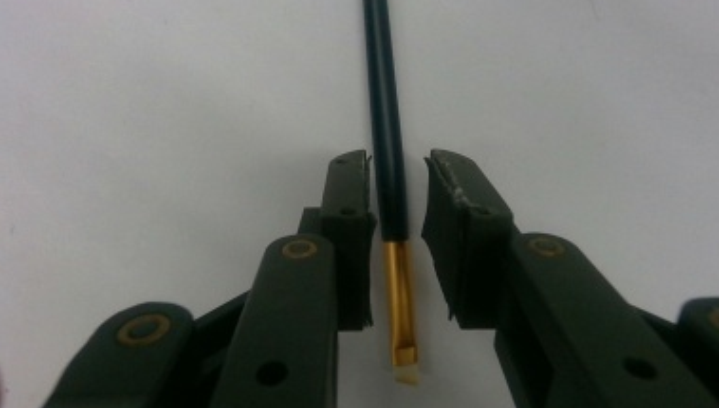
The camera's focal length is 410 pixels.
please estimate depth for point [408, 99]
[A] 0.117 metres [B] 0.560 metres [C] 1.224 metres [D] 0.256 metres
A
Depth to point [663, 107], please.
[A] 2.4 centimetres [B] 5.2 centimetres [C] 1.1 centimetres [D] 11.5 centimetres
D
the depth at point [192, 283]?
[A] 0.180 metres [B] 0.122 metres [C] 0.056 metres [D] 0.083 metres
B
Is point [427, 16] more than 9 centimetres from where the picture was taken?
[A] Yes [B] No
A
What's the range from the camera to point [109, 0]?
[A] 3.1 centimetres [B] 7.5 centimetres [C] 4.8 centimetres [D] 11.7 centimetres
D
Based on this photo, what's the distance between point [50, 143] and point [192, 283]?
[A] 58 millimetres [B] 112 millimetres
A
